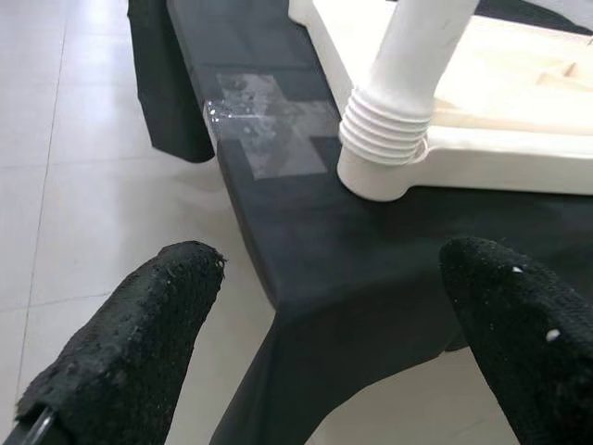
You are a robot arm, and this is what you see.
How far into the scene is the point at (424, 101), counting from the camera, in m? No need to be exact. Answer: 0.21
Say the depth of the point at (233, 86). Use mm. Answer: 322
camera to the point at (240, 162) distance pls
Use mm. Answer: 258
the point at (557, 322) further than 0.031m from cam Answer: yep
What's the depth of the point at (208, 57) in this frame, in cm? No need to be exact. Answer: 35
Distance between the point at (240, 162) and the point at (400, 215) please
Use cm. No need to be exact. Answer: 11
